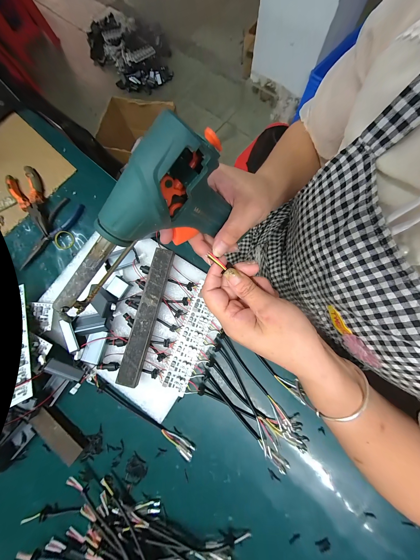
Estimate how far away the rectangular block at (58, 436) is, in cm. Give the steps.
Opposite edges: (37, 411), (80, 454)
True size across the line of sight ≈ 9.3 cm
Size in the image = √((80 - 37)² + (454 - 411)²) = 61 px
Focal length ≈ 180 px
Distance = focal length × true size / size in the image = 180 × 9.3 / 61 = 27.4 cm
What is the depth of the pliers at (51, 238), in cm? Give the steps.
Opposite edges: (82, 204), (20, 270)
True size across the line of sight ≈ 17.0 cm
Size in the image = √((82 - 20)² + (270 - 204)²) = 91 px
Distance = focal length × true size / size in the image = 180 × 17.0 / 91 = 33.6 cm
